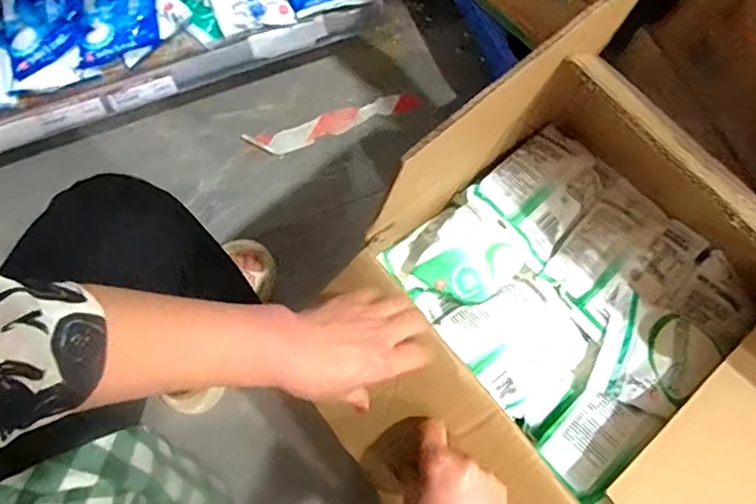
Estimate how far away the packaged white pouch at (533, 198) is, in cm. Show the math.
Opposite edges: (499, 222), (581, 145)
True size ≈ 12.3 cm
Size in pixels = sqrt((581 - 499)^2 + (222 - 145)^2) = 112 px
Focal length ≈ 560 px
Distance = focal length * true size / size in pixels = 560 * 12.3 / 112 = 61.5 cm
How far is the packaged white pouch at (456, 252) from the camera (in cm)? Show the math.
Opposite edges: (407, 294), (508, 224)
True size ≈ 12.9 cm
Size in pixels = sqrt((508 - 407)^2 + (294 - 224)^2) = 123 px
Distance = focal length * true size / size in pixels = 560 * 12.9 / 123 = 58.7 cm
